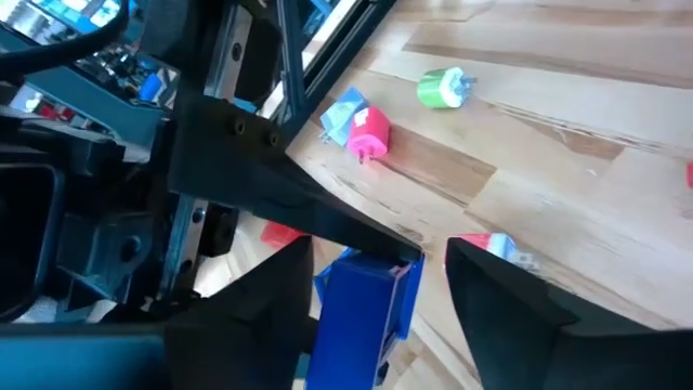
Query: In the actual world, the point at (602, 185) is how far from the blue block at (363, 315)? Give it in cm. Tell me briefly.
Result: It comes to 20 centimeters.
Query: So how far is the point at (515, 242) from the point at (255, 48)? Give it in cm. Tell me briefly.
Result: Around 19 centimeters, point to point.
Query: Camera distance of the blue block at (363, 315)? Give it in cm. Tell me briefly.
Result: 9 centimeters.
